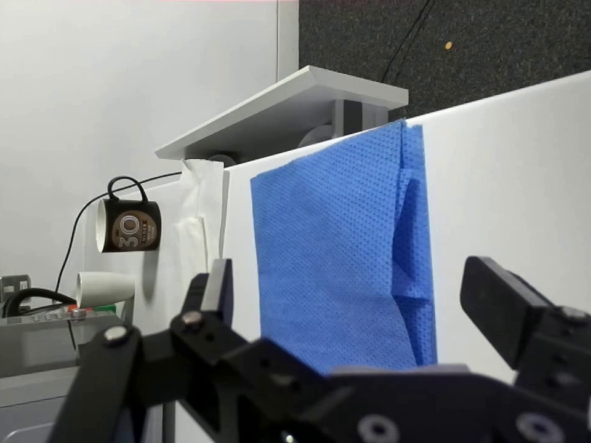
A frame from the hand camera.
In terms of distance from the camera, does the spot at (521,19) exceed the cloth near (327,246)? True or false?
True
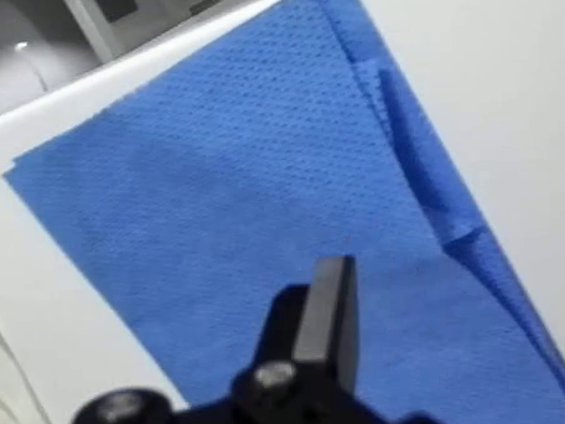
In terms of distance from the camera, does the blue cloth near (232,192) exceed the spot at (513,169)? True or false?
True
